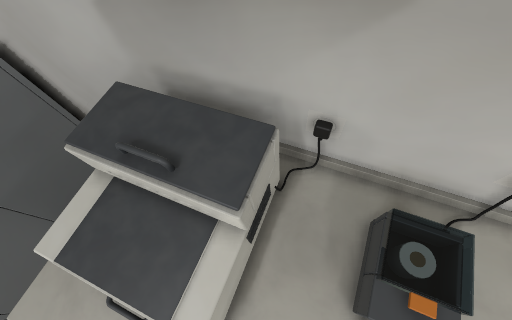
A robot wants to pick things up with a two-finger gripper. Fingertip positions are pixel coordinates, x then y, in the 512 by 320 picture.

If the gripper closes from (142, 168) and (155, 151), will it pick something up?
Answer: Yes

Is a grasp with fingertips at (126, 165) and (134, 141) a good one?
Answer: Yes

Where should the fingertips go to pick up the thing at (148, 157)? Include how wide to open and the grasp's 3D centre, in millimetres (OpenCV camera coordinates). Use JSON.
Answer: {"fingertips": [[140, 166], [151, 150]], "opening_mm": 33, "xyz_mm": [-187, -3, 401]}

